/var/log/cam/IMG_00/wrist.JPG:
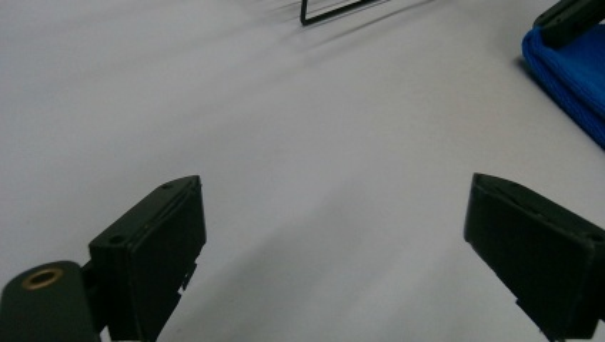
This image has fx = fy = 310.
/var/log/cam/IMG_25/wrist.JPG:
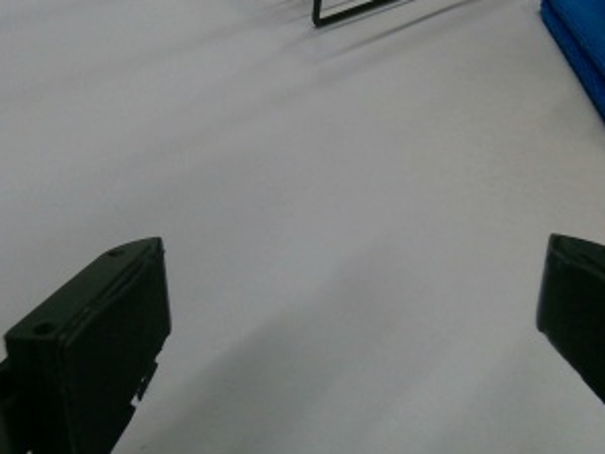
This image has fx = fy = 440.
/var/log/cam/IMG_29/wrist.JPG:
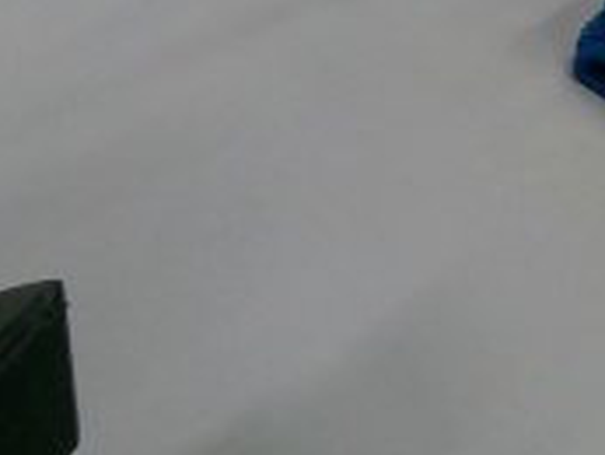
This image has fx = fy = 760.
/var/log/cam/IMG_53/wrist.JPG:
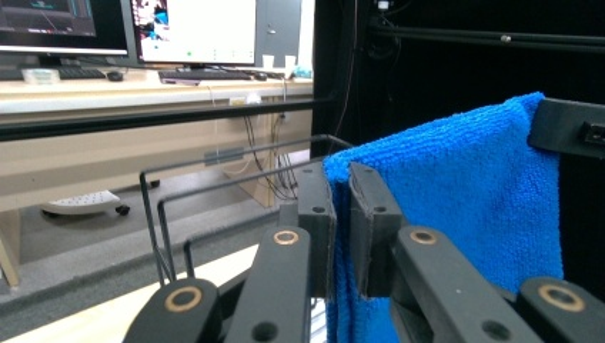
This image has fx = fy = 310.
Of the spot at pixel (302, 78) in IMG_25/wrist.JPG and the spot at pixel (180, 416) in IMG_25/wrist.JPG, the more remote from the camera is the spot at pixel (302, 78) in IMG_25/wrist.JPG.
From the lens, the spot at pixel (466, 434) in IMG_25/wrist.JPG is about 133 millimetres away.
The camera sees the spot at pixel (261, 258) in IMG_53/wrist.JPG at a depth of 63 millimetres.
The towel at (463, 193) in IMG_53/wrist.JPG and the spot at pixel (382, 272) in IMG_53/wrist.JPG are 89 millimetres apart.
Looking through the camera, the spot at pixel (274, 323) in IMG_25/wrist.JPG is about 148 millimetres away.
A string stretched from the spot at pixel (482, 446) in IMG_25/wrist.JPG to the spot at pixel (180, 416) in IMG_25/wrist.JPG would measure 91 millimetres.
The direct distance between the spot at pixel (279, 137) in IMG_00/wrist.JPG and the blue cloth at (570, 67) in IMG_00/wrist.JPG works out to 231 millimetres.
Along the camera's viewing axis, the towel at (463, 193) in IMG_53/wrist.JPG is 146 millimetres out.
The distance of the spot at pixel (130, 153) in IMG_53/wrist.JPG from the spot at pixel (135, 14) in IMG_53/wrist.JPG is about 665 millimetres.
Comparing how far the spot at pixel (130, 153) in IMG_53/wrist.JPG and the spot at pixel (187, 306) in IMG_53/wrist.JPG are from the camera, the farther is the spot at pixel (130, 153) in IMG_53/wrist.JPG.
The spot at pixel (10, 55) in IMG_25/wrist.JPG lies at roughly 214 millimetres from the camera.
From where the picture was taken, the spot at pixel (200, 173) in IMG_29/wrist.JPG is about 179 millimetres away.
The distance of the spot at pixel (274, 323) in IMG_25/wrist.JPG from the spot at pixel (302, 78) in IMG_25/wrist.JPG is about 136 millimetres.
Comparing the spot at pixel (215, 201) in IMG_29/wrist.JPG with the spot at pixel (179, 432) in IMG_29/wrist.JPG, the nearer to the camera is the spot at pixel (179, 432) in IMG_29/wrist.JPG.
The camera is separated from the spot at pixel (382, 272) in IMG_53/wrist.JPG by 78 millimetres.
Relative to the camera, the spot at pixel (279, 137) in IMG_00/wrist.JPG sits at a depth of 181 millimetres.
